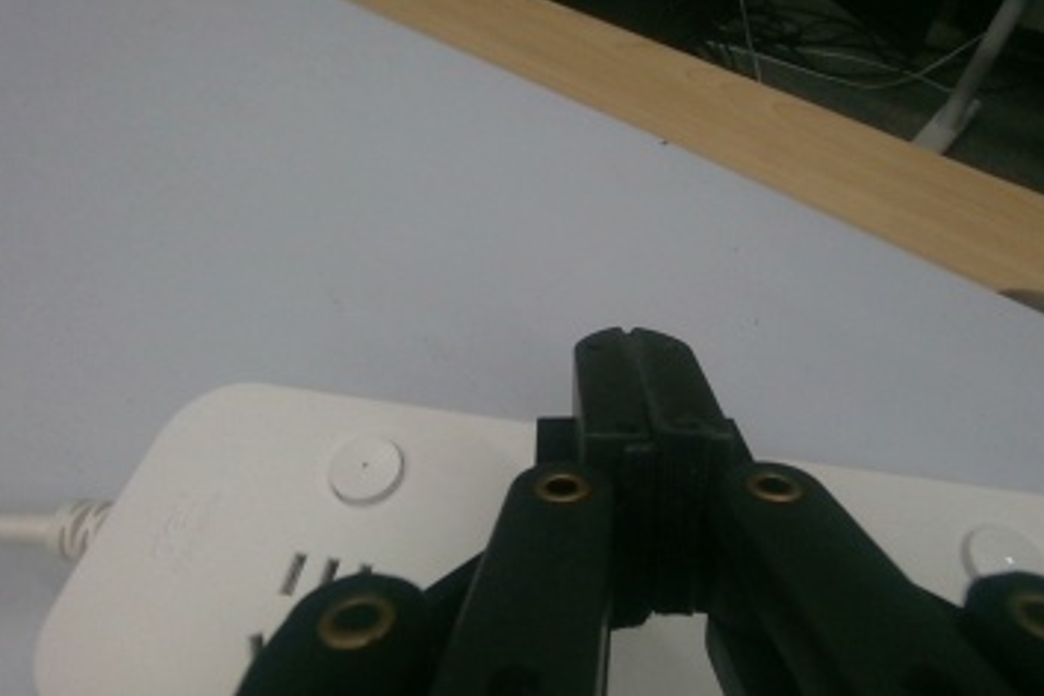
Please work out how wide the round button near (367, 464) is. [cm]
1.4 cm.
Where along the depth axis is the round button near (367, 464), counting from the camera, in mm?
131 mm.
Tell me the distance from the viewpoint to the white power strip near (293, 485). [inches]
5.1 in.
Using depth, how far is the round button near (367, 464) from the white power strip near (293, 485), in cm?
1.5 cm.
